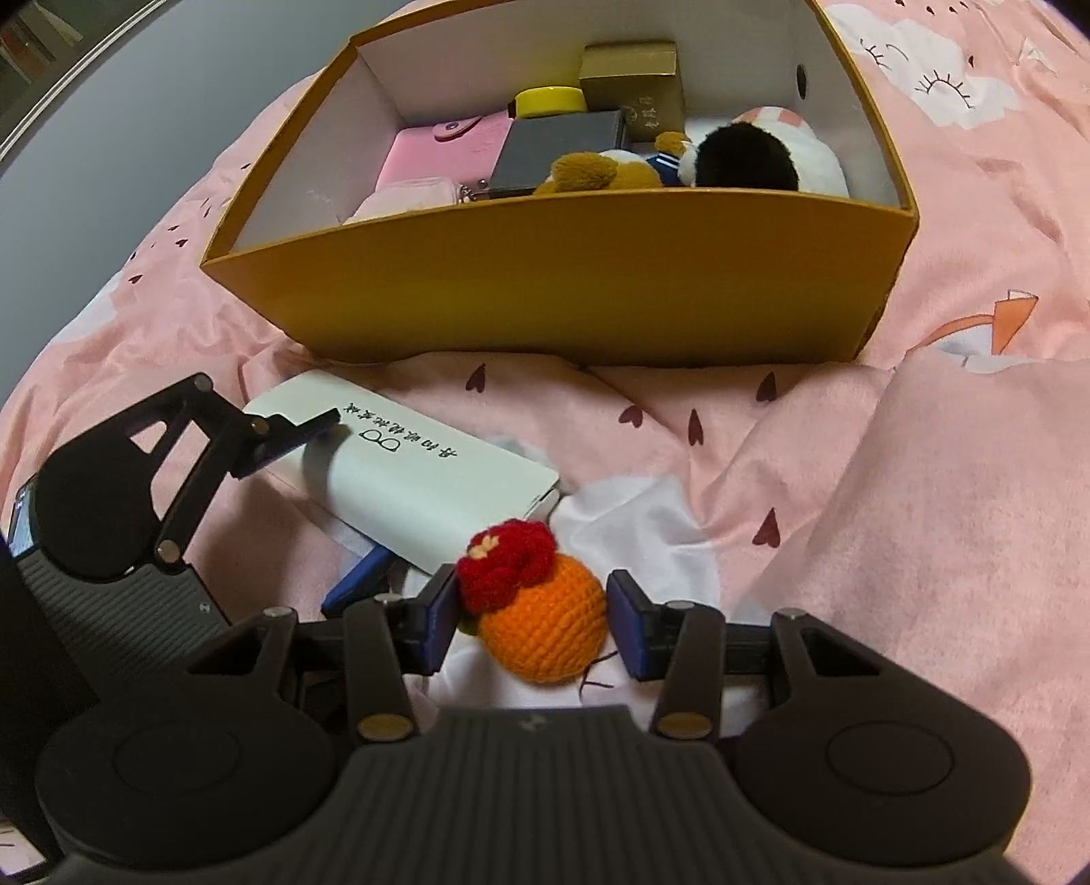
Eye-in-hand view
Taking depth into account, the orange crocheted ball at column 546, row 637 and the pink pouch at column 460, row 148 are 31.8 cm apart.
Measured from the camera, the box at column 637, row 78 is 22.8 cm away.
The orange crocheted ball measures 3.4 cm across.
